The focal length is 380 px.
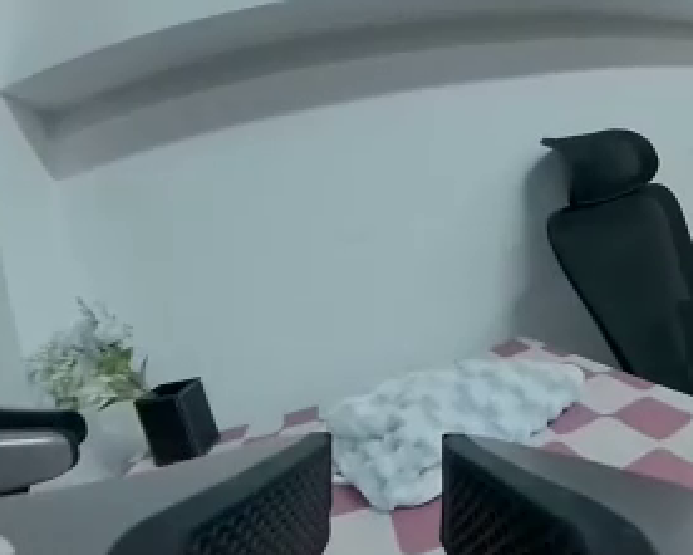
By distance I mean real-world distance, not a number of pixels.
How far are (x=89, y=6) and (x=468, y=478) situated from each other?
869 mm

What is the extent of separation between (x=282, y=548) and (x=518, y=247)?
0.814 metres

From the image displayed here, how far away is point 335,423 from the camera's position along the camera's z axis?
458mm

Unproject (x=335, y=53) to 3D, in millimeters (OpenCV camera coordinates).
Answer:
(-30, -477, 730)

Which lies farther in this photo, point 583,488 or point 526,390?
point 526,390

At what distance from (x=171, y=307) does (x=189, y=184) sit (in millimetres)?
248

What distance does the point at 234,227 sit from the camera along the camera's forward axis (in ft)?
2.407

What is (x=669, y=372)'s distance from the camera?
1.960 feet

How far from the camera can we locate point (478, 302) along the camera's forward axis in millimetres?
779

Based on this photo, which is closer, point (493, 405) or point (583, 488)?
point (583, 488)

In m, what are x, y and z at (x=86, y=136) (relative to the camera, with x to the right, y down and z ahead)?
(-0.561, -0.291, 0.698)

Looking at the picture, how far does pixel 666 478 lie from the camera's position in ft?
0.834

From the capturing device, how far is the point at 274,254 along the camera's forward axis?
0.742 metres

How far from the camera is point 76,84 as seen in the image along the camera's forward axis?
614mm

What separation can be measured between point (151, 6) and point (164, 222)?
1.336ft

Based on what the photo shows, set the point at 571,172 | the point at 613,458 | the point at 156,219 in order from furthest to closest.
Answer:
the point at 156,219 > the point at 571,172 > the point at 613,458

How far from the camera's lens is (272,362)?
0.749 metres

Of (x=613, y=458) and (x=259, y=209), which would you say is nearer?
(x=613, y=458)

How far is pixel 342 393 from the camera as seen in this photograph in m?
0.760

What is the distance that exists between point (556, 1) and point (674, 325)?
791 millimetres

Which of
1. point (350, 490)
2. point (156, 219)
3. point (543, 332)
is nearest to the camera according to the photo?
point (350, 490)

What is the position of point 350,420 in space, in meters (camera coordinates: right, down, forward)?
(0.003, 0.174, 0.447)

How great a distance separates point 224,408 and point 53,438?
59.8 cm
